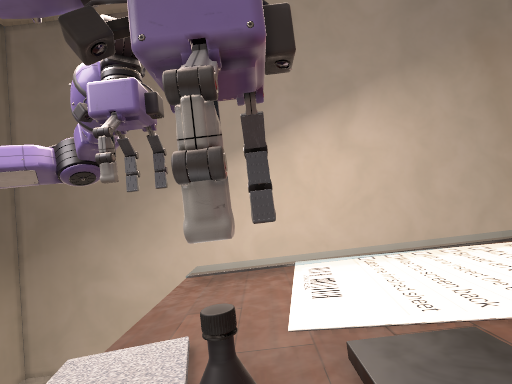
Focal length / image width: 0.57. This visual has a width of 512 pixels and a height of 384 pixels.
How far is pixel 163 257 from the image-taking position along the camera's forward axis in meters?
2.083

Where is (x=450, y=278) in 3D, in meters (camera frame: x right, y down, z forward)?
(0.438, 0.195, 0.667)

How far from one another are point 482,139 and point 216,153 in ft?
8.526

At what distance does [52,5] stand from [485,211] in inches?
101.55

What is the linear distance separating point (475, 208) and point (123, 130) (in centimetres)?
237.8

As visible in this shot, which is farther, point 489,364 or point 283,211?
point 283,211

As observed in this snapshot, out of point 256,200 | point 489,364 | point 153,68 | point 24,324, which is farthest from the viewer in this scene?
point 24,324

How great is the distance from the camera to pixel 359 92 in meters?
2.146

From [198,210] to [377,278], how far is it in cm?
72.3

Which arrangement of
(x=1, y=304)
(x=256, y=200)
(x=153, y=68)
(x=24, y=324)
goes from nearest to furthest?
(x=153, y=68) < (x=256, y=200) < (x=1, y=304) < (x=24, y=324)

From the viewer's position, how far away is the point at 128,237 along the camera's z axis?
2096 mm

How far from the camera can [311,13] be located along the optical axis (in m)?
2.191

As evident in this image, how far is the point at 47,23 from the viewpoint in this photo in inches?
87.06

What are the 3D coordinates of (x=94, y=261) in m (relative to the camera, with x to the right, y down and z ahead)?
(-1.140, 0.491, 2.088)

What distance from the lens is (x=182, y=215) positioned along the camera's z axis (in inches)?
82.75

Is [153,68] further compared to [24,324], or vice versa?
[24,324]

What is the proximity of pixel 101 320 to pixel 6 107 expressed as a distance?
5.513 feet

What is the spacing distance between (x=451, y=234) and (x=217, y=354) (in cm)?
234.6

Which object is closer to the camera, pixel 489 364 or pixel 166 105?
pixel 489 364

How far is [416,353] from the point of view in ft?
1.104

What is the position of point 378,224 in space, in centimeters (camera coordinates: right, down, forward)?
(86.2, 22.9, 208.0)

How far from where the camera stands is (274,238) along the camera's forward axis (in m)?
2.083

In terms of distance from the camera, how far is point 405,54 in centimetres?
216.1
